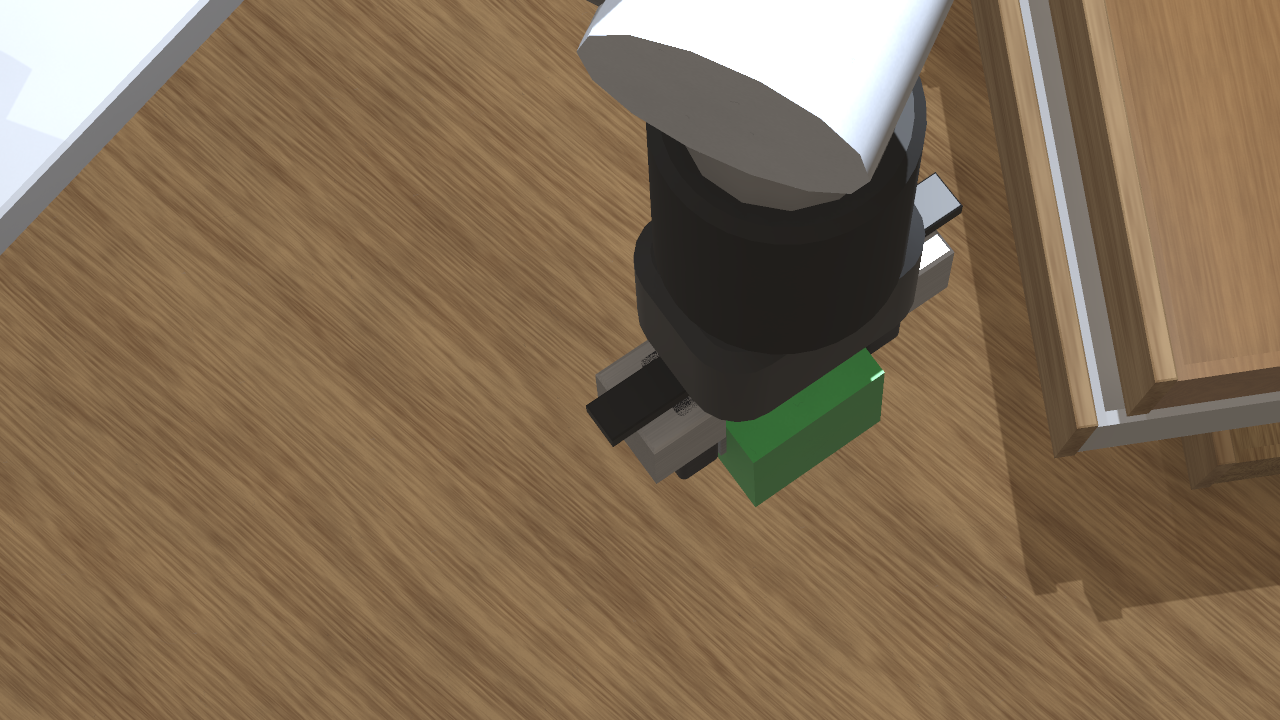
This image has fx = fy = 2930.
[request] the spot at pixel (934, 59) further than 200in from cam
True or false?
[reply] false
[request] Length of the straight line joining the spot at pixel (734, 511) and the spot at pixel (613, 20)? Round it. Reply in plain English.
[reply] approx 53in
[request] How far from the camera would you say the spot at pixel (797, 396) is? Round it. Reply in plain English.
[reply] Roughly 32in from the viewpoint.
